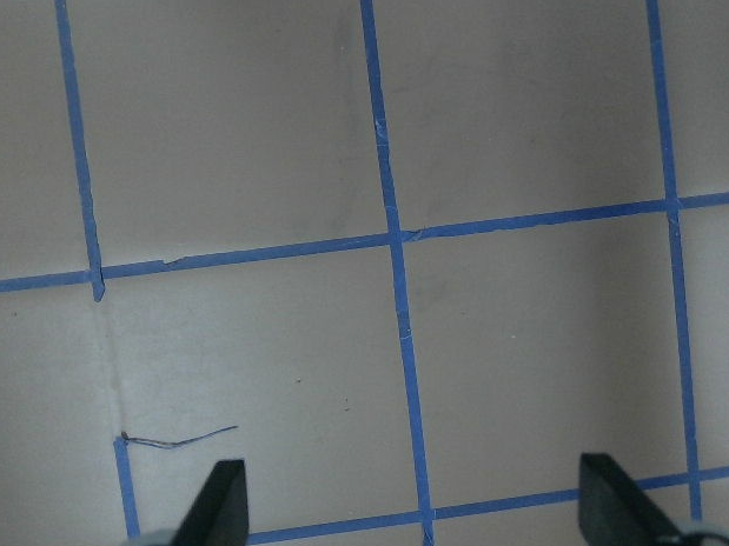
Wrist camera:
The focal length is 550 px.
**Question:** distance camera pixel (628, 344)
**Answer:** 46.7 cm.

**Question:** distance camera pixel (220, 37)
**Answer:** 43.3 cm.

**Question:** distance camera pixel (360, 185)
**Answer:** 44.7 cm.

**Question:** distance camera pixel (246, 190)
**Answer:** 44.3 cm.

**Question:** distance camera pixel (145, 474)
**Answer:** 45.5 cm.

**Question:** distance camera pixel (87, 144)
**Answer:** 43.4 cm.

